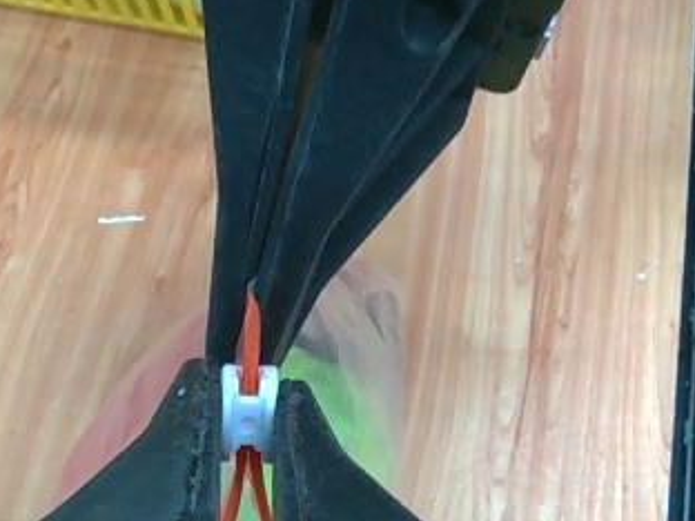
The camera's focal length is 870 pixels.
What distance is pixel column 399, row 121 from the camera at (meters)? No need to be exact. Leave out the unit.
0.13
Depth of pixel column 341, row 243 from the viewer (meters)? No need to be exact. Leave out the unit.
0.17
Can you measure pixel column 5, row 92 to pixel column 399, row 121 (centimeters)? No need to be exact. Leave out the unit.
45
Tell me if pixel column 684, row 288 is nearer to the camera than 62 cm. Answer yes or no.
Yes.
